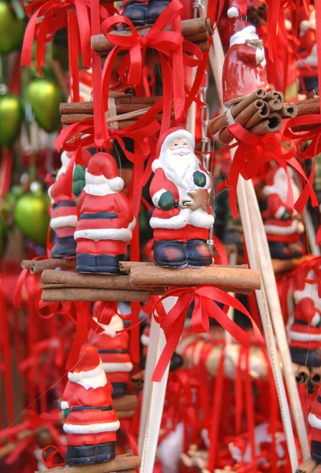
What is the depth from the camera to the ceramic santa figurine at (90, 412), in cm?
63.6
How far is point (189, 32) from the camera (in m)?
0.605
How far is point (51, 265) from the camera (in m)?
0.657
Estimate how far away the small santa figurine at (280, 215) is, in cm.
75.6
